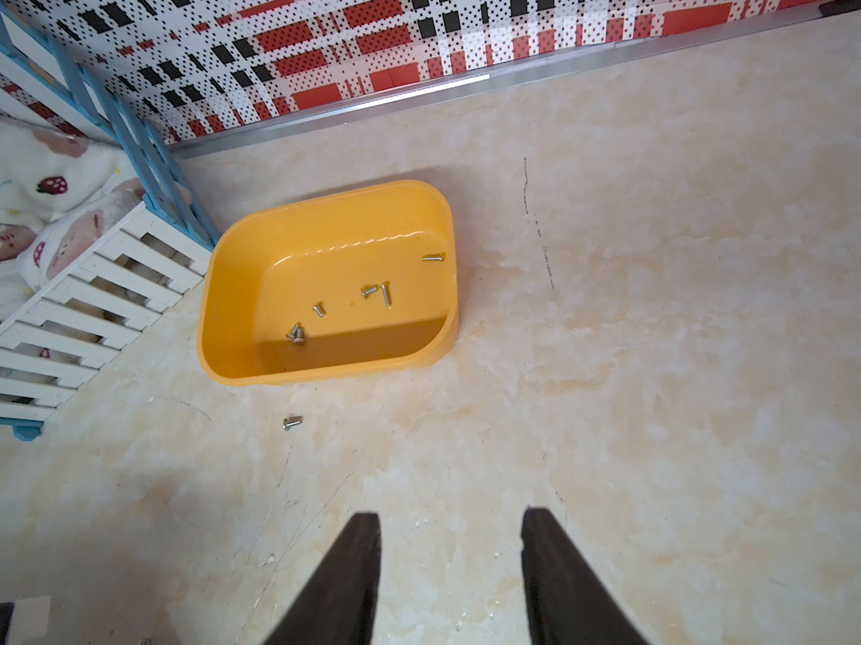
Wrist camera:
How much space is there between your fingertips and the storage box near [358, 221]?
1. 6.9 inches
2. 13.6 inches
2
